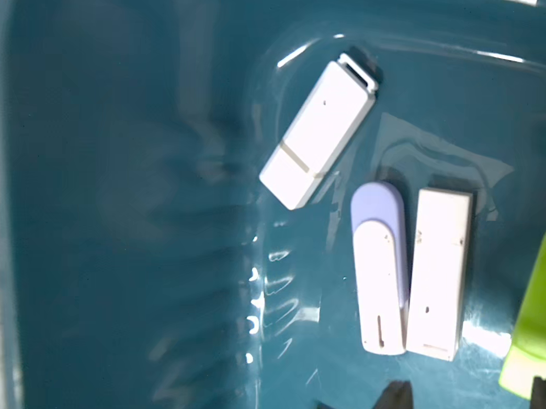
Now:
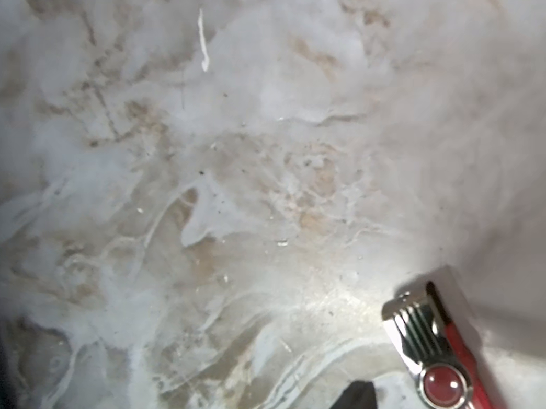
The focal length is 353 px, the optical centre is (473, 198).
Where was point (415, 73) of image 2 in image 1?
out of view
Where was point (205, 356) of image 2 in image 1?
out of view
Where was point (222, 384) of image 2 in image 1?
out of view
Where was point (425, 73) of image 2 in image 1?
out of view
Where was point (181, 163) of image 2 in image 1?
out of view
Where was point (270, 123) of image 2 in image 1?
out of view
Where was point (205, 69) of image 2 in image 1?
out of view
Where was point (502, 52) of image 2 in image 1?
out of view
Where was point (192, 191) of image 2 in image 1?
out of view
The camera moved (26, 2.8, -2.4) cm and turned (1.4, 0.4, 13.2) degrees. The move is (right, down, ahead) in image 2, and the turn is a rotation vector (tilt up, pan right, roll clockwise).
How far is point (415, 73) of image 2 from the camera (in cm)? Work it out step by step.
Same point in image 1: out of view, so can't triangulate
Depth by eye ≈ 10.6 cm
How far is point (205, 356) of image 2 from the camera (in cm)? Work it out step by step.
Same point in image 1: out of view, so can't triangulate
Depth by eye ≈ 13.7 cm
